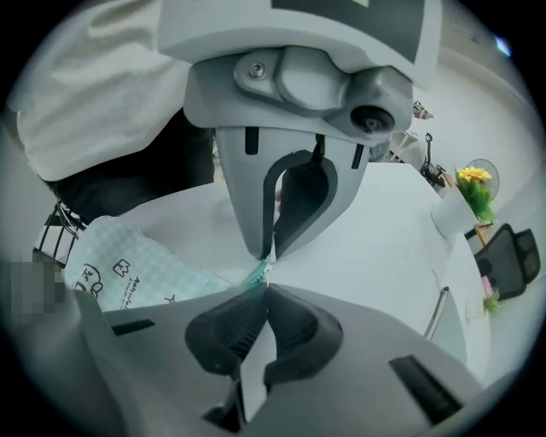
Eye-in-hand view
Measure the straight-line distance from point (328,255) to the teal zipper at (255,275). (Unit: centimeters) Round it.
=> 8 centimetres.
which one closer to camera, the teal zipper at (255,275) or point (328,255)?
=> The teal zipper at (255,275).
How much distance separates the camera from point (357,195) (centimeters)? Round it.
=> 19 centimetres.
